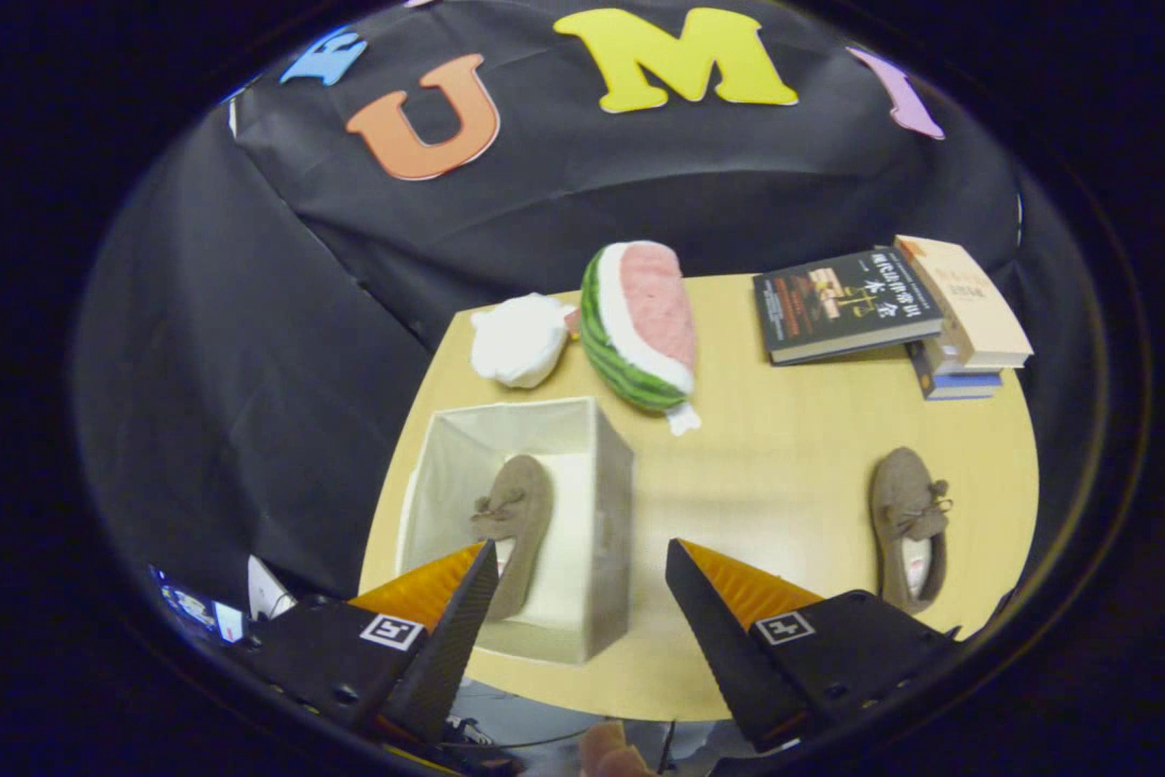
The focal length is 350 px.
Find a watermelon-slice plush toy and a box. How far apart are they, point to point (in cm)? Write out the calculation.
Watermelon-slice plush toy: pixel (636, 305), depth ≈ 40.0 cm
Box: pixel (569, 622), depth ≈ 32.3 cm
Difference across the image ≈ 43.4 cm
Depth difference = 40.0 - 32.3 = 7.7 cm
Straight-line distance = √(difference across the image² + depth difference²) = √(43.4² + 7.7²) = 44.1 cm
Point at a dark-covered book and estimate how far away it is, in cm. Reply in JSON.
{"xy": [847, 303], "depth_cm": 36.0}
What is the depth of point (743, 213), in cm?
52.8
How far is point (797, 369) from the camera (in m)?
0.424
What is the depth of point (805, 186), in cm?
42.7
